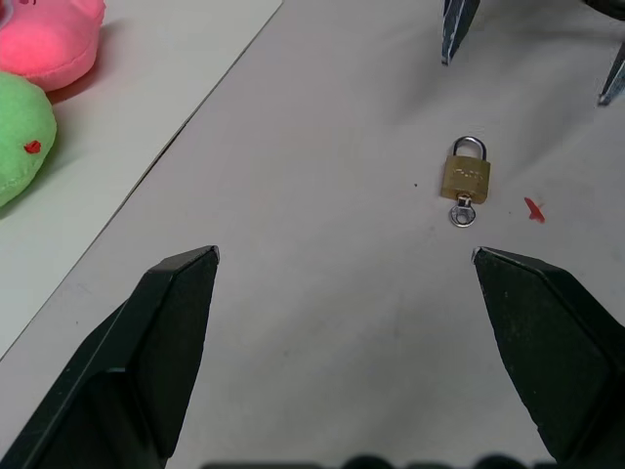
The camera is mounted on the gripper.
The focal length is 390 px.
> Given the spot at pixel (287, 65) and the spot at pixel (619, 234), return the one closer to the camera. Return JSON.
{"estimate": "spot at pixel (619, 234)"}
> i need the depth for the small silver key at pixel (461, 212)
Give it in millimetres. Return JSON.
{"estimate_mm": 197}
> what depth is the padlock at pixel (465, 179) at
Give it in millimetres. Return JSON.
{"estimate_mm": 198}
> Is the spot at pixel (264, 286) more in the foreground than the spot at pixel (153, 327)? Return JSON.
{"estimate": false}
